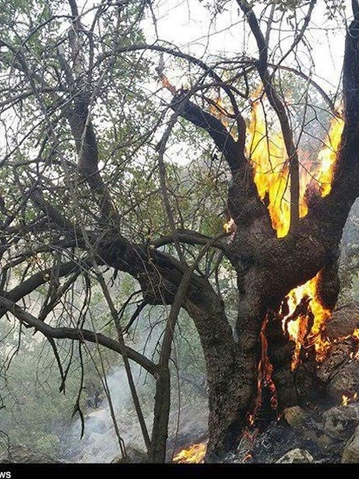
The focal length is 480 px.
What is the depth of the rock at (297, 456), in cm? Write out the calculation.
Edges: (275, 461), (314, 460)
Actual span ~ 35.9 cm
Span in the image = sqrt((314 - 275)**2 + (461 - 460)**2) = 39 px
Depth = focal length * actual span / span in the image = 480 * 35.9 / 39 = 441.8 cm
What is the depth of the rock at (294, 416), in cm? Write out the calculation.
Edges: (283, 416), (306, 416)
Actual span ~ 26.4 cm
Span in the image = 306 - 283 = 23 px
Depth = focal length * actual span / span in the image = 480 * 26.4 / 23 = 551.0 cm
